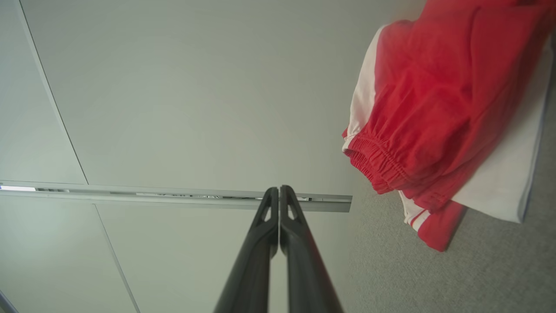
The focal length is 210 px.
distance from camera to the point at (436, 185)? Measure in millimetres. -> 173
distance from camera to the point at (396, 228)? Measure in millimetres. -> 247
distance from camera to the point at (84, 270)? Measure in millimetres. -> 977
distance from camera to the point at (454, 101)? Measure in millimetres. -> 146
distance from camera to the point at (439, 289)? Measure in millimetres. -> 177
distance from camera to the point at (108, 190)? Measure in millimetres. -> 798
